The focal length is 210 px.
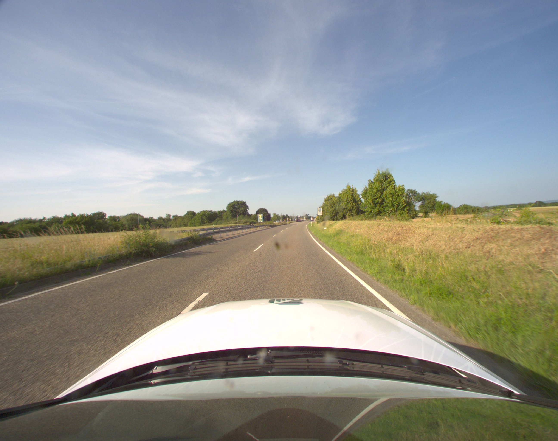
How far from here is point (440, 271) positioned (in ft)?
15.2

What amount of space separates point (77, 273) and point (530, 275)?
1014cm

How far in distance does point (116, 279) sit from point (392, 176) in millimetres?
20316

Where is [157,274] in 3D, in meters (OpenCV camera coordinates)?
(-3.65, 1.57, 6.05)

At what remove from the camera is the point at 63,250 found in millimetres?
6625

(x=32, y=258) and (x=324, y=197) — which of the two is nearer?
(x=32, y=258)

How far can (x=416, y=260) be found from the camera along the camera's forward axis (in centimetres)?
566

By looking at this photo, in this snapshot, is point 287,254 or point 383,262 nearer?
point 383,262

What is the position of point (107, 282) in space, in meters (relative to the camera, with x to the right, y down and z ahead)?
(-4.49, 1.59, 5.33)

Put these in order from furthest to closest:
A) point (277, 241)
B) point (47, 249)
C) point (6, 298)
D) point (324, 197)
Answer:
point (324, 197)
point (277, 241)
point (47, 249)
point (6, 298)

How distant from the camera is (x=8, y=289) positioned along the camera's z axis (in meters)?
4.52

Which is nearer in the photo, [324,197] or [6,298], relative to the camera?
[6,298]

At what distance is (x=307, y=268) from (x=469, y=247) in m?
4.02

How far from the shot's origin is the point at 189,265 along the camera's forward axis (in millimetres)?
7209

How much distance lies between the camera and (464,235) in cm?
536

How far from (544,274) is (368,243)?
6.24 metres

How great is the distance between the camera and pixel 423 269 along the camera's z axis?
507cm

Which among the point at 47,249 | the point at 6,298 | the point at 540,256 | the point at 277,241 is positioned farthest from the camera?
the point at 277,241

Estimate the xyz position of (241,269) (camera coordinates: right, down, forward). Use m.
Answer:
(-1.31, 1.56, 6.56)

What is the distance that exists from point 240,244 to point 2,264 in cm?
897

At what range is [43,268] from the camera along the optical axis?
5441 mm

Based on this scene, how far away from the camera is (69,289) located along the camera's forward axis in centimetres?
477

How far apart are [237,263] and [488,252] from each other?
673cm
